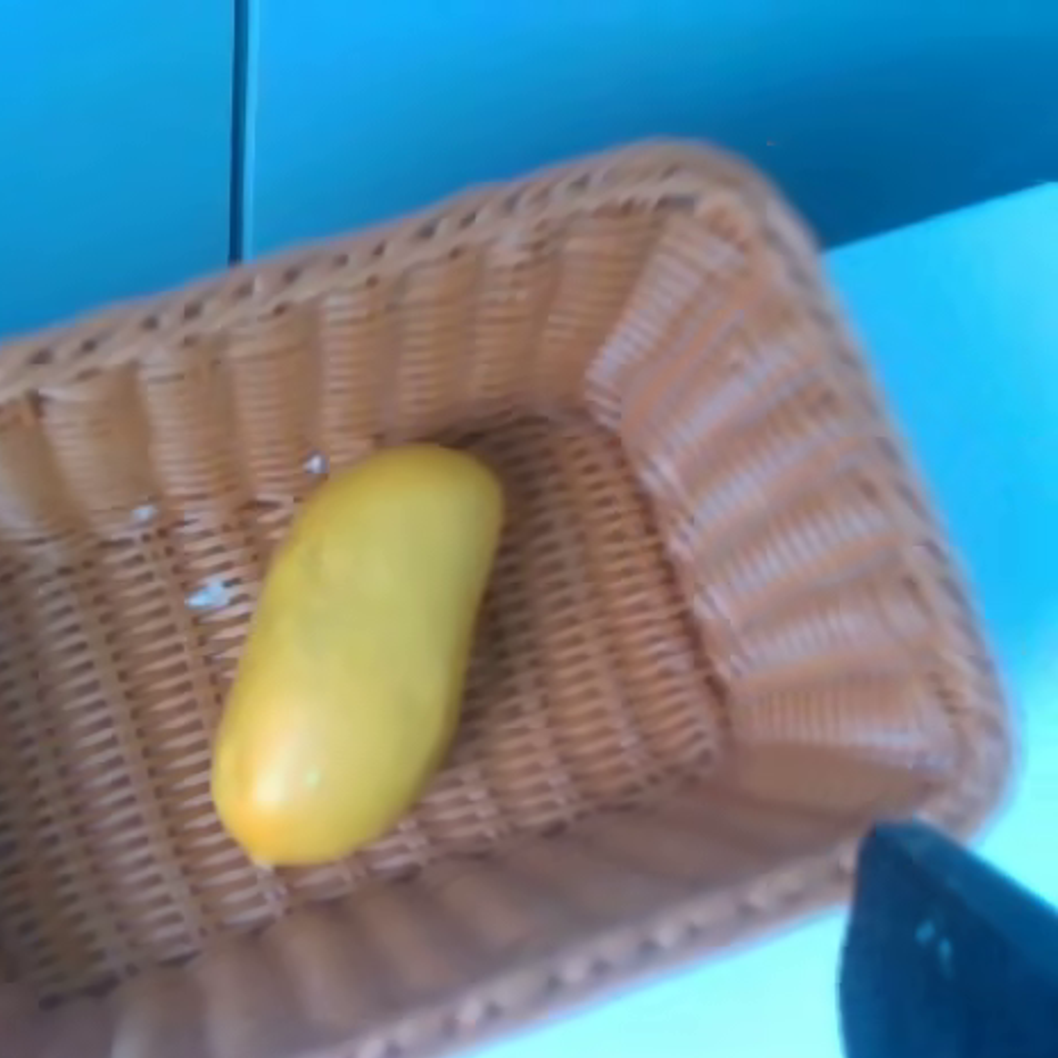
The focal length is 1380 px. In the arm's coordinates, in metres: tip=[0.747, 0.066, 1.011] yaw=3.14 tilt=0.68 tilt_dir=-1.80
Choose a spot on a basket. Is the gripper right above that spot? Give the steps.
Basket: pixel (947, 681)
Going straight down, the gripper lands at: (179, 910)
Error right in the picture ~ 0.177 m
Error up in the picture ~ 0.050 m
Picture right, in the arm's axes = (cos(yaw), sin(yaw)) = (cos(3.14), sin(3.14)) = (-1.000, 0.002)
Picture up, in the arm's axes = (-sin(yaw), cos(yaw)) = (-0.002, -1.000)
Move = error right * picture right + error up * picture up = 0.177 * (-1.000, 0.002) + 0.050 * (-0.002, -1.000) = (-0.177, -0.050) m
Goal = tip + move = (0.747, 0.066) + (-0.177, -0.050) = (0.570, 0.016) m
Distance to move = sqrt((-0.177)**2 + (-0.050)**2) = 0.184 m
Lined up (within 0.02 m)? 0.184 >= 0.02, so no
